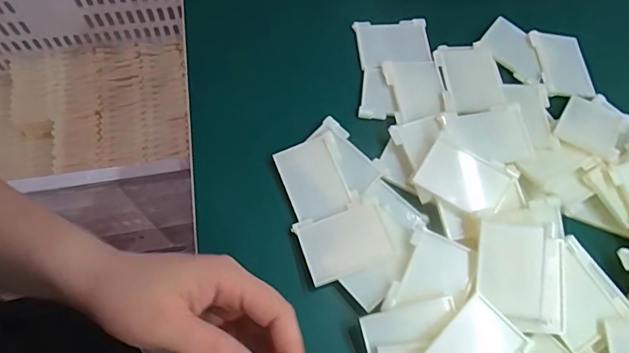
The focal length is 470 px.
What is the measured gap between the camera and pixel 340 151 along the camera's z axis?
1.209 feet

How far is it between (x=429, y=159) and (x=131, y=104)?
0.573 metres

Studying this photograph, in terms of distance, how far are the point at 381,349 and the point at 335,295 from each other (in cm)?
4.9

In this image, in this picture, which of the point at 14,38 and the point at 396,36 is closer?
the point at 396,36

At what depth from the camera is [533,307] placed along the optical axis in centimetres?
30.8

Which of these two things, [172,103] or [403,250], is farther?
[172,103]

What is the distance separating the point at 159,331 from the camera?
0.777 ft

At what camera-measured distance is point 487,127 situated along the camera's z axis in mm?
367

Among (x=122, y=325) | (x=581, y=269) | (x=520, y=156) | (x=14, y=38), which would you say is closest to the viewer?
(x=122, y=325)

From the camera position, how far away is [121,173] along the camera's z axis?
50.1 cm

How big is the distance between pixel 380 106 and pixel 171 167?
0.247 m

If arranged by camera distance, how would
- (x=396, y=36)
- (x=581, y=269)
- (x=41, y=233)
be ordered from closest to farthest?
(x=41, y=233) → (x=581, y=269) → (x=396, y=36)

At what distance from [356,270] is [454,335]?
0.076m

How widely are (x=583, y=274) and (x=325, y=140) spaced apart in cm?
20.7

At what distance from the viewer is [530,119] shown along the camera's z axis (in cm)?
37.7

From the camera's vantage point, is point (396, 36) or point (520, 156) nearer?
point (520, 156)

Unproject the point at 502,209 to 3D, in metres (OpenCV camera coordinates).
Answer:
(0.135, 0.024, 0.335)

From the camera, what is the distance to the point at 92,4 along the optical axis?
70.9 centimetres

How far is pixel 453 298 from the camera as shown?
309 millimetres

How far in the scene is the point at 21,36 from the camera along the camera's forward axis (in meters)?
0.739

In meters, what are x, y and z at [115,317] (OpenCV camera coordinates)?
(-0.102, 0.072, 0.239)

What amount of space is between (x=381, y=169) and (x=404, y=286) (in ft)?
0.313

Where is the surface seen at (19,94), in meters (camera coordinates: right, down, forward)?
(-0.475, -0.132, 0.751)
